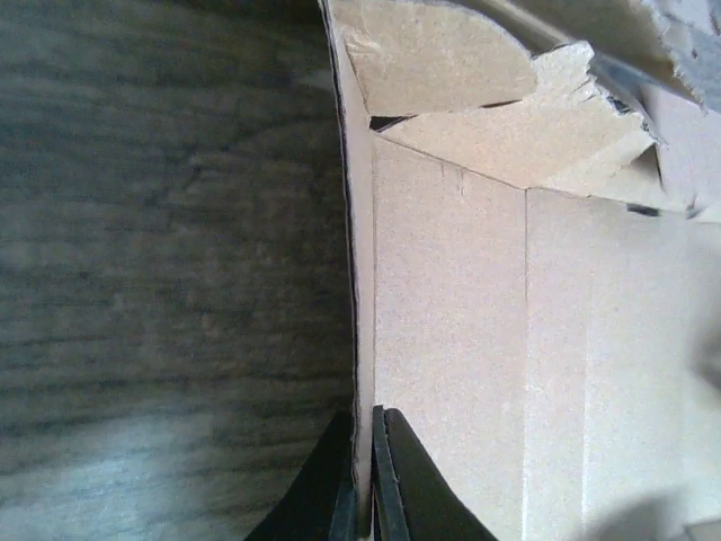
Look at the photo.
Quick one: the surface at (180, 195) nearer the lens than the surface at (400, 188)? yes
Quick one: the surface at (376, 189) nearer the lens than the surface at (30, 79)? no
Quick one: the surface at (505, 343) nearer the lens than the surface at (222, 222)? no
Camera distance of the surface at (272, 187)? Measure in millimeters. 120 millimetres
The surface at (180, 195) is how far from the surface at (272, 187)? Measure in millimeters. 24 millimetres
